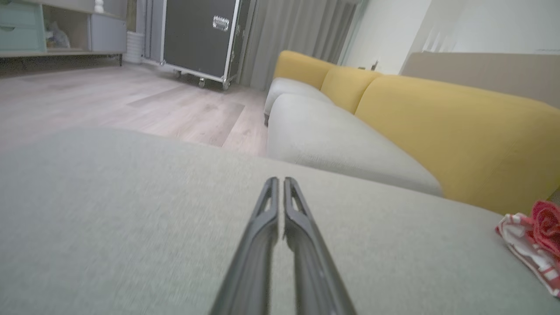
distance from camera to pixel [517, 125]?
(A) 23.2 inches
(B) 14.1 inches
A
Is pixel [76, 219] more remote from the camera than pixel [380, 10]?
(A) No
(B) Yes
A
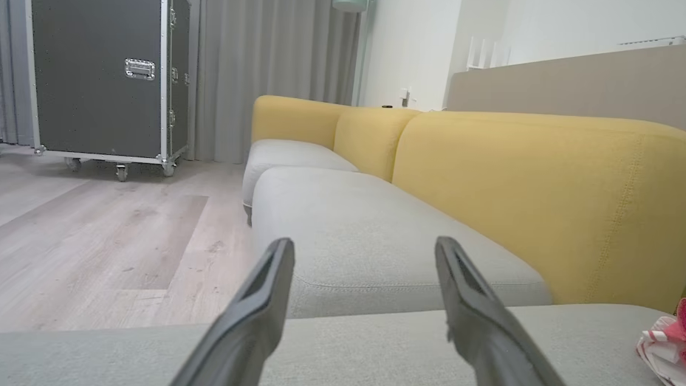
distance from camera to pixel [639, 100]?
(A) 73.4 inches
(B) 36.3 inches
B
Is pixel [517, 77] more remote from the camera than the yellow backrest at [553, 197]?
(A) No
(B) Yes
B
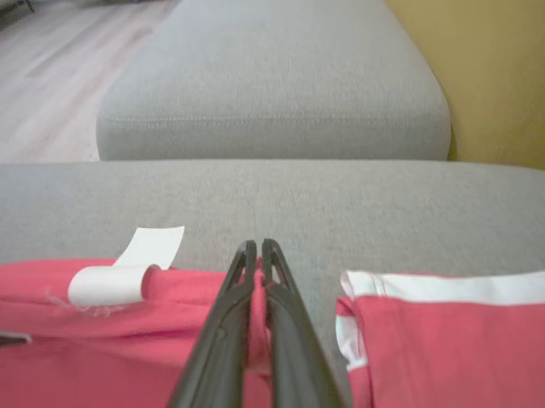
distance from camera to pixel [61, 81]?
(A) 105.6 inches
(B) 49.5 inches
B
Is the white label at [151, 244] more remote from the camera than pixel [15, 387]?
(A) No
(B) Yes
B
